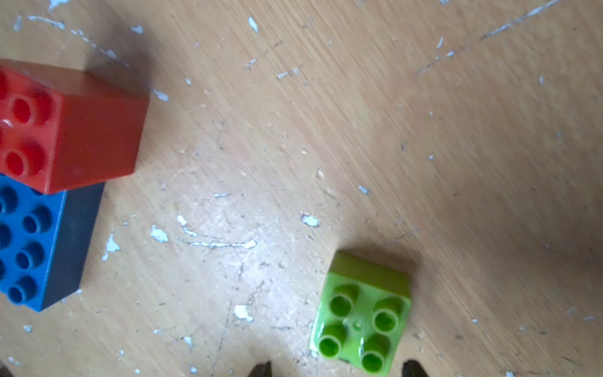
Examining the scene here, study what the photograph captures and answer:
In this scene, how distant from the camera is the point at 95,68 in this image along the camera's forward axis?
0.463 feet

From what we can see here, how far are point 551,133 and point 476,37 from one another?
40 mm

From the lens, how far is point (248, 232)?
0.140 meters

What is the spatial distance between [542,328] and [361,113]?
10.5cm

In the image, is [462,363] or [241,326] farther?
[241,326]

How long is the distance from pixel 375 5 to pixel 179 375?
0.570ft

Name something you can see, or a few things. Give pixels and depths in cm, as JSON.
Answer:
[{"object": "small lime green brick", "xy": [359, 314], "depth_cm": 11.6}]

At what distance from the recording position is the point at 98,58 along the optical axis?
140 millimetres

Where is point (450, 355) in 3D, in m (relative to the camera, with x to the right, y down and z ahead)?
(0.062, 0.065, 0.131)

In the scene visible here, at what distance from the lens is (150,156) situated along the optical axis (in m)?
0.143

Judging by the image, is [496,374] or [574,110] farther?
[496,374]

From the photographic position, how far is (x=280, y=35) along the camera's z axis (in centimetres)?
12.2

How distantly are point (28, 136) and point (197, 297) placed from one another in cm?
8.4

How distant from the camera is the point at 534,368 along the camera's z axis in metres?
0.124

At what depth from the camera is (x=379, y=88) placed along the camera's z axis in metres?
0.118

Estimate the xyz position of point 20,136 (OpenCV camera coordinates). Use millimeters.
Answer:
(-86, -15, 109)

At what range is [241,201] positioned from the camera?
0.454 feet

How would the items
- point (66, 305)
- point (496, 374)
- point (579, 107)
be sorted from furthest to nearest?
point (66, 305)
point (496, 374)
point (579, 107)
